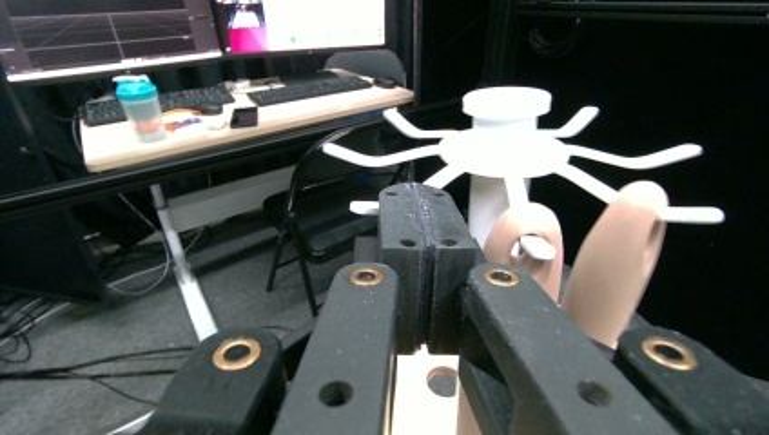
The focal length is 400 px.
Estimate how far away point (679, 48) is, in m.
0.962
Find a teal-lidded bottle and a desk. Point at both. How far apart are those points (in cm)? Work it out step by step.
Teal-lidded bottle: pixel (142, 107), depth ≈ 98.9 cm
Desk: pixel (225, 113), depth ≈ 124.2 cm
Offset across the image ≈ 12.3 cm
Depth offset = 124.2 − 98.9 = 25.3 cm
Distance = √(offset across the image² + depth offset²) = √(12.3² + 25.3²) = 28.1 cm
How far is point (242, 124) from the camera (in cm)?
115.0
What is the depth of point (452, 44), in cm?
134.1
